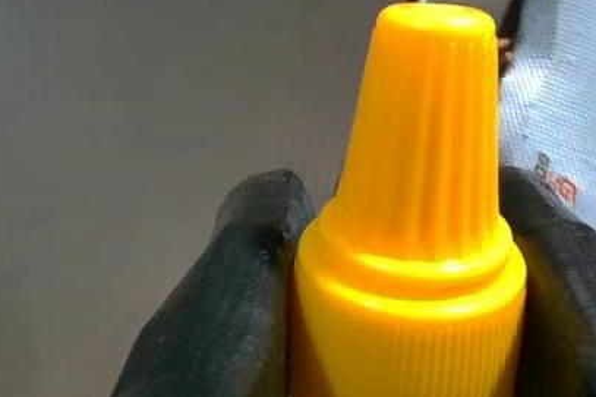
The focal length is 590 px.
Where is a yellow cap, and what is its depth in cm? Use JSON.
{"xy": [412, 260], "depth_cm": 6.5}
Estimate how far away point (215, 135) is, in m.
0.294
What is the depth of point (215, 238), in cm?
7.5
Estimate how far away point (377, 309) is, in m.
0.063
